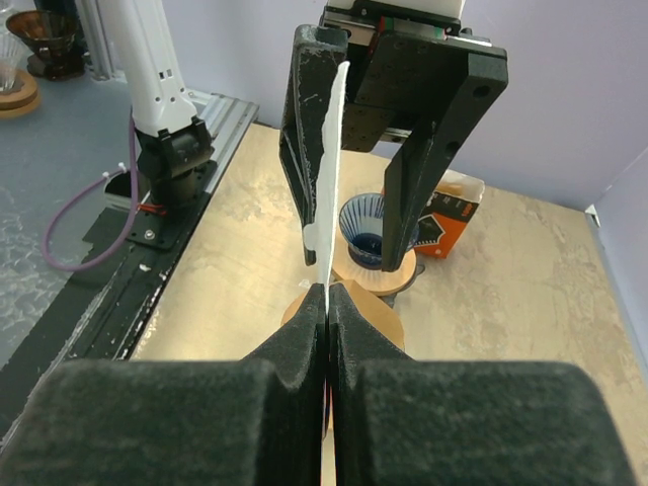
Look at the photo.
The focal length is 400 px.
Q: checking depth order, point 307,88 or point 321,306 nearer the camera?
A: point 321,306
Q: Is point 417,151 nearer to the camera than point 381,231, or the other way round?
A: point 417,151
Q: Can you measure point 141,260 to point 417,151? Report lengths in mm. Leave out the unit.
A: 454
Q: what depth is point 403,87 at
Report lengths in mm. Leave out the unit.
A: 197
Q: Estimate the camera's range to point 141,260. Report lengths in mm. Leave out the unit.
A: 541
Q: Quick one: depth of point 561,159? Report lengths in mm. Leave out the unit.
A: 781
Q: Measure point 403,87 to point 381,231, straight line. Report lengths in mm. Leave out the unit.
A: 338
